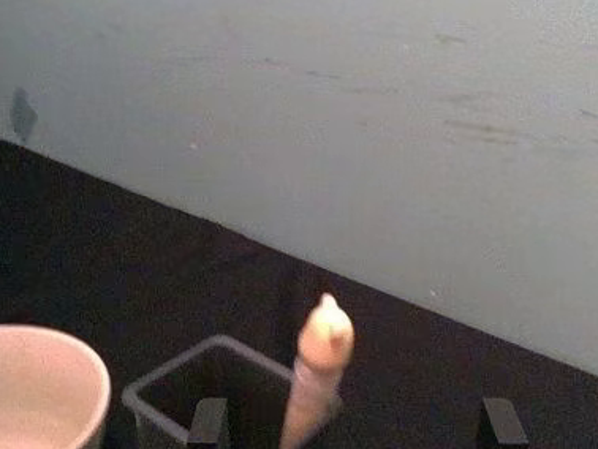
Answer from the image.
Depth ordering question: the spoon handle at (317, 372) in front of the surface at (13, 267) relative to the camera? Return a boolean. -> True
